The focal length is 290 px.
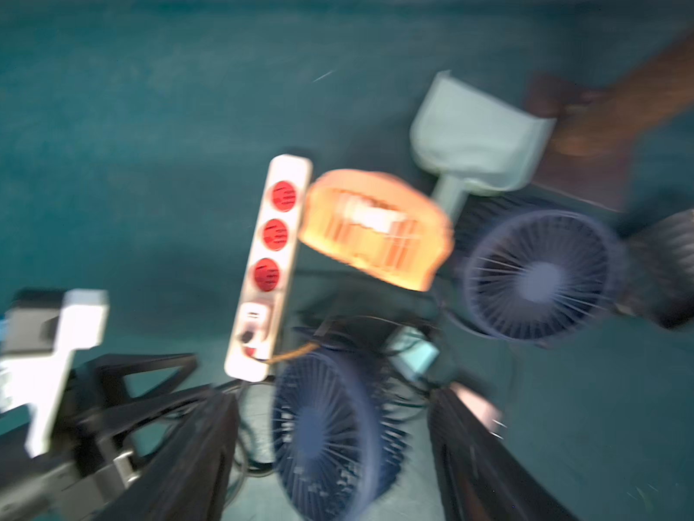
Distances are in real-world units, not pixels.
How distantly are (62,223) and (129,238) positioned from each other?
102 mm

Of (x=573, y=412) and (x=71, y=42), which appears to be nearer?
(x=573, y=412)

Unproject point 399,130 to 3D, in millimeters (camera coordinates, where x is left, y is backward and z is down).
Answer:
(-68, -393, -163)

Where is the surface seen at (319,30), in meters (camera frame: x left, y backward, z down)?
(0.040, -0.407, -0.306)

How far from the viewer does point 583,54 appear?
0.409 metres

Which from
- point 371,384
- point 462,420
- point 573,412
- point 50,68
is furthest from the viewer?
point 50,68

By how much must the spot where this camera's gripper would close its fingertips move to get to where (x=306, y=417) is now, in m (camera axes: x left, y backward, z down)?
(0.035, -0.175, 0.086)

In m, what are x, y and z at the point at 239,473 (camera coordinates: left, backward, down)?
(0.128, -0.341, 0.234)

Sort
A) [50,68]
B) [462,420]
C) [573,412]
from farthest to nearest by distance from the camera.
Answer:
[50,68], [573,412], [462,420]

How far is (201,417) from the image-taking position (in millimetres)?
77

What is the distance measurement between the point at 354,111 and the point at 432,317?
0.271m

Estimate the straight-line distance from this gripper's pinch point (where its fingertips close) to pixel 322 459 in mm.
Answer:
194

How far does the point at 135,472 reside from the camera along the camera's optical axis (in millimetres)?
190

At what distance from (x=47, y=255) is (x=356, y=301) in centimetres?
42.4

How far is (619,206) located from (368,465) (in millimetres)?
411

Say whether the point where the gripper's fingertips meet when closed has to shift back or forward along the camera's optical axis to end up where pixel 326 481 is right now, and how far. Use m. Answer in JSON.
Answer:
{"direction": "forward", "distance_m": 0.151}

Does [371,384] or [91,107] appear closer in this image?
[371,384]

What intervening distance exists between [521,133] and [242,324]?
16.26 inches

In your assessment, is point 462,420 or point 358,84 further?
point 358,84

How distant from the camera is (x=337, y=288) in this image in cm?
37.1

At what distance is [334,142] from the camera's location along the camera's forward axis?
0.391 metres

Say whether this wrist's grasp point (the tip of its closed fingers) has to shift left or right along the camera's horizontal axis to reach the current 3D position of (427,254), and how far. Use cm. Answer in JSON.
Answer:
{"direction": "right", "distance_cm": 7.6}

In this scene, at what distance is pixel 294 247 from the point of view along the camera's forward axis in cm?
35.3

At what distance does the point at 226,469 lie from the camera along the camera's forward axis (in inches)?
3.50

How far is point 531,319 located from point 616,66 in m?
0.357

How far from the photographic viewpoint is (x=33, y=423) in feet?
0.566

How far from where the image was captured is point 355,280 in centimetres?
37.2
